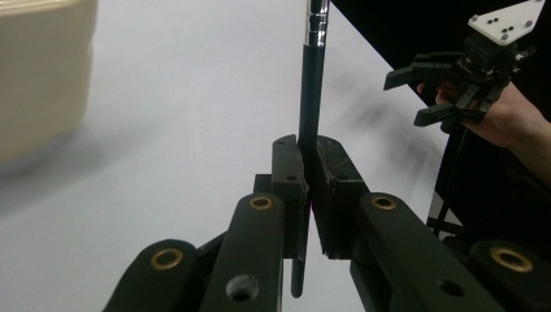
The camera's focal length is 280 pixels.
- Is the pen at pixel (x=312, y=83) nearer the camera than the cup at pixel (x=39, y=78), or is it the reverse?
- The pen.
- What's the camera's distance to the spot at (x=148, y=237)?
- 18.6 centimetres.
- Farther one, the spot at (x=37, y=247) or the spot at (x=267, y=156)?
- The spot at (x=267, y=156).
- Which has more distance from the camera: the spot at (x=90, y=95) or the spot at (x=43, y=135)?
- The spot at (x=90, y=95).
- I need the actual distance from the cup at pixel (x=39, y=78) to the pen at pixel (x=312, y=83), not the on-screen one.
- 12.6 centimetres.
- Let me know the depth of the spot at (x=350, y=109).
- 40.7 centimetres.
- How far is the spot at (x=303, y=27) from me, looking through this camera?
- 45.0 centimetres.
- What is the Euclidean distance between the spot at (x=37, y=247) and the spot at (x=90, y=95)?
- 11.2 centimetres.
